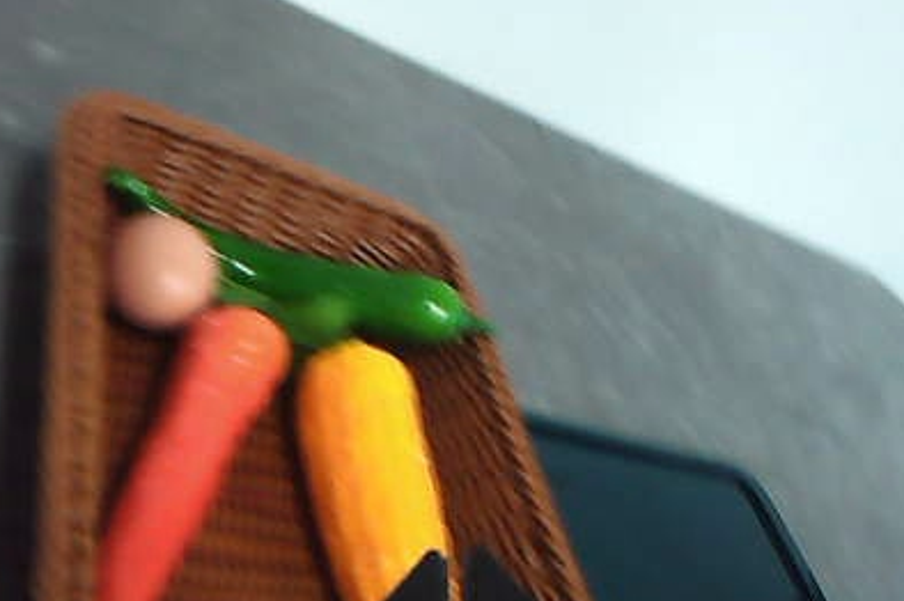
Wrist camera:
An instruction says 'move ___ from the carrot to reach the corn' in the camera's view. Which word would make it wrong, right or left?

left

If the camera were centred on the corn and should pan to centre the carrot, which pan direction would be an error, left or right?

right

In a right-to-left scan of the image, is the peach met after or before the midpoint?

after

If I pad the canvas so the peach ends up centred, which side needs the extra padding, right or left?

left

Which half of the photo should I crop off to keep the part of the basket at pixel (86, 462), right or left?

right

